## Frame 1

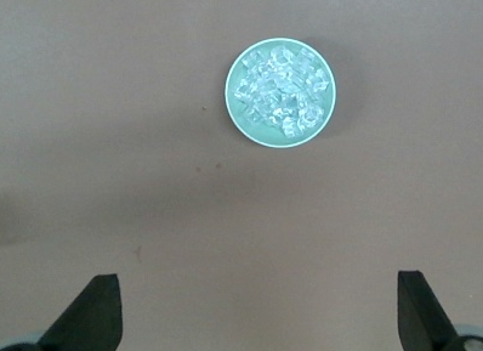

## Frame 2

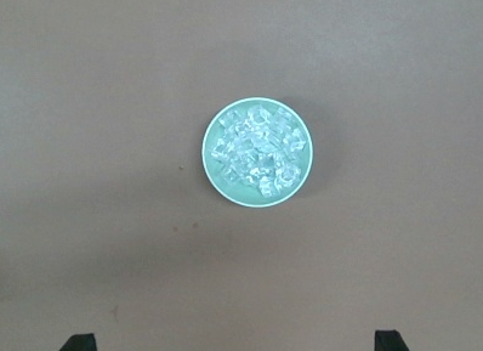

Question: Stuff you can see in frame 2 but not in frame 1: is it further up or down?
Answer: up

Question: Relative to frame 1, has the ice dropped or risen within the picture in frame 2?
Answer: dropped

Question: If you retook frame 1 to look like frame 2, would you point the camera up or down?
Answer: up

